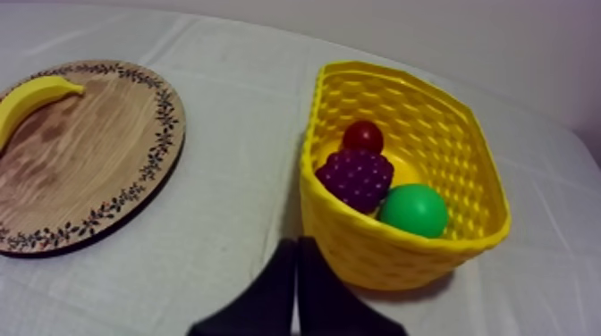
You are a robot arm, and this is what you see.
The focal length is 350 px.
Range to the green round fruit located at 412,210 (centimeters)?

30.9

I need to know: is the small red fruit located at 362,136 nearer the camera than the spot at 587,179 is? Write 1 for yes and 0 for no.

1

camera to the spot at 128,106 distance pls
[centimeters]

37.4

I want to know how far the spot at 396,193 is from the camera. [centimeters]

32.4

